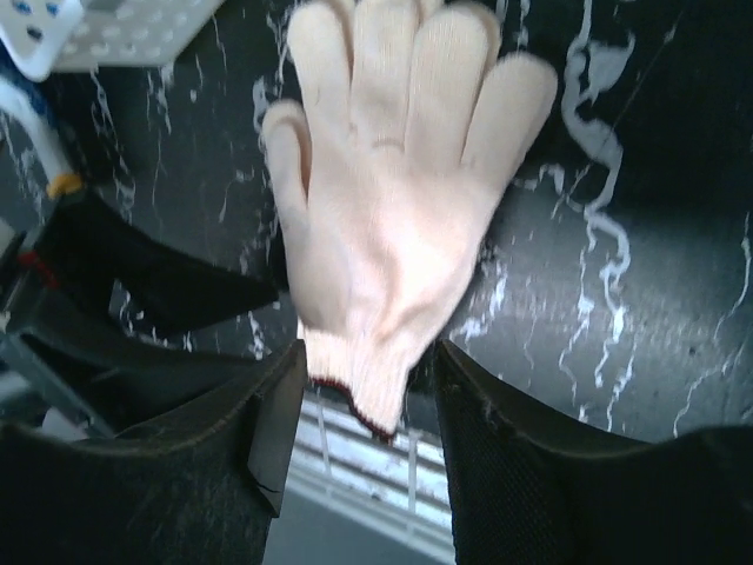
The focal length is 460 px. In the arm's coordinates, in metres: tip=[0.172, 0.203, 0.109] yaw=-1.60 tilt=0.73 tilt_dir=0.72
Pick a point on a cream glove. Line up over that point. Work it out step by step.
Cream glove: at (414, 134)
Spot straight below the gripper: (463, 278)
Offset right in the picture: about -0.028 m
Offset up in the picture: about 0.063 m
Picture right, in the arm's axes = (cos(yaw), sin(yaw)) = (cos(-1.60), sin(-1.60)) = (-0.029, -1.000)
Picture up, in the arm's axes = (-sin(yaw), cos(yaw)) = (1.000, -0.029)
Move = offset right * picture right + offset up * picture up = -0.028 * (-0.029, -1.000) + 0.063 * (1.000, -0.029) = (0.064, 0.026) m
Goal = tip + move = (0.172, 0.203) + (0.064, 0.026) = (0.236, 0.229) m
Length of the move = sqrt(0.064^2 + 0.026^2) = 0.069 m
Already lined up (within 0.02 m)? 0.069 >= 0.02, so no
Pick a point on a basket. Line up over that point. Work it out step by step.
Basket: at (68, 35)
Spot straight below the gripper: (463, 278)
Offset right in the picture: about -0.160 m
Offset up in the picture: about 0.102 m
Picture right, in the arm's axes = (cos(yaw), sin(yaw)) = (cos(-1.60), sin(-1.60)) = (-0.029, -1.000)
Picture up, in the arm's axes = (-sin(yaw), cos(yaw)) = (1.000, -0.029)
Move = offset right * picture right + offset up * picture up = -0.160 * (-0.029, -1.000) + 0.102 * (1.000, -0.029) = (0.107, 0.157) m
Goal = tip + move = (0.172, 0.203) + (0.107, 0.157) = (0.279, 0.360) m
Length of the move = sqrt(0.107^2 + 0.157^2) = 0.190 m
Already lined up (within 0.02 m)? 0.190 >= 0.02, so no
